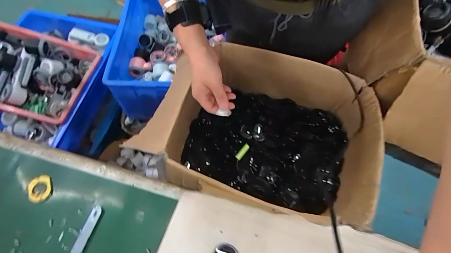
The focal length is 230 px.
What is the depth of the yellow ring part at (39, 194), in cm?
38.1
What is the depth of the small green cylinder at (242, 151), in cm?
64.1
